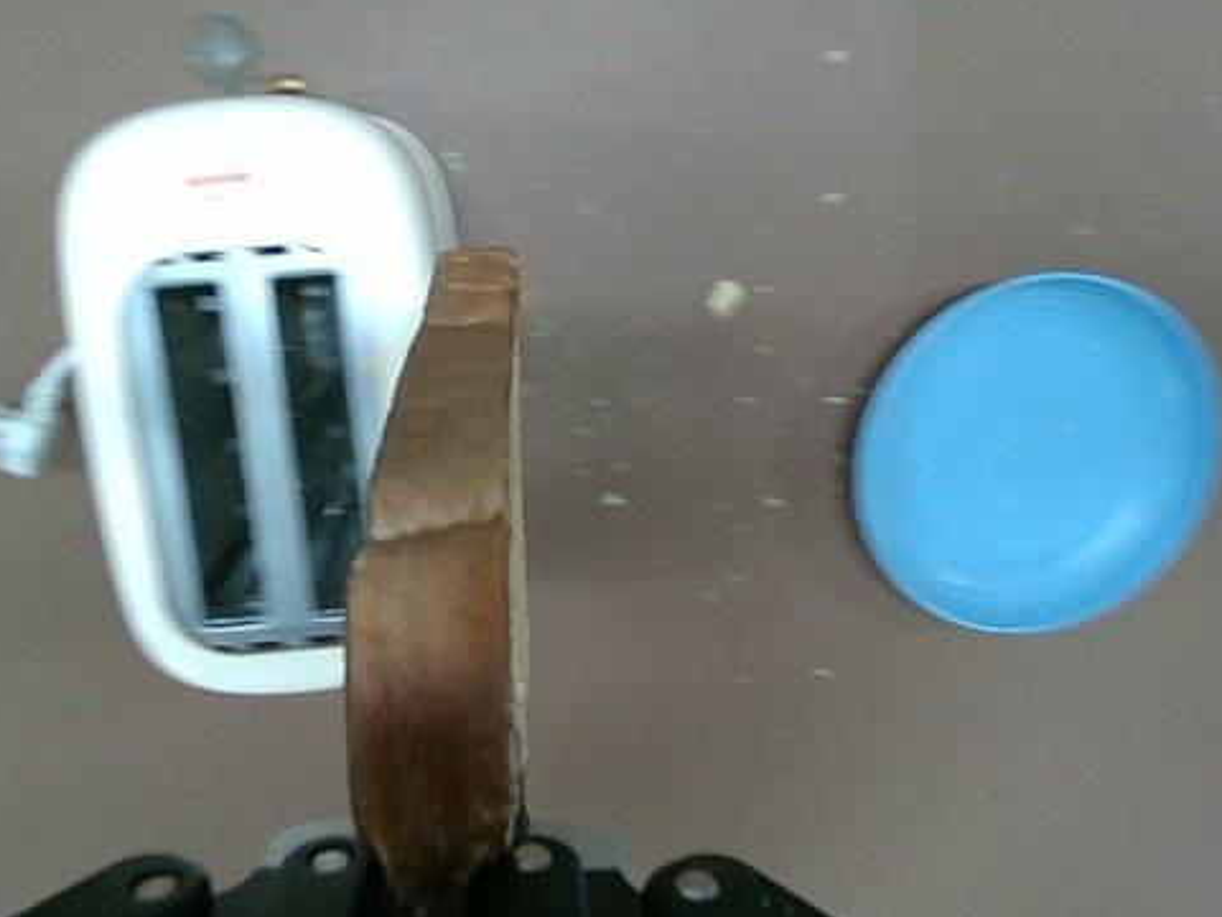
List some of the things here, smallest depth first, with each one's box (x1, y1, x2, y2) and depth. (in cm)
1. white toaster: [59, 94, 456, 693], 34.4 cm
2. bread crumb: [703, 280, 748, 318], 51.6 cm

